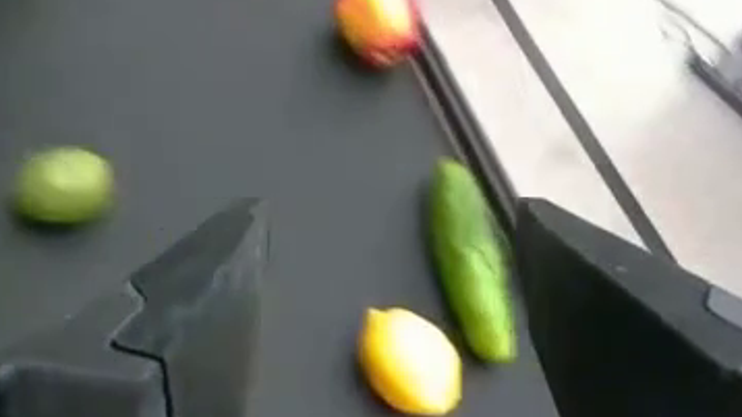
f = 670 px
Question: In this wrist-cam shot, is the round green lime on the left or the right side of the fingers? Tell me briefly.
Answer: Left, as far as I can tell.

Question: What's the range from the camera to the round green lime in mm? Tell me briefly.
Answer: Roughly 418 mm from the viewpoint.

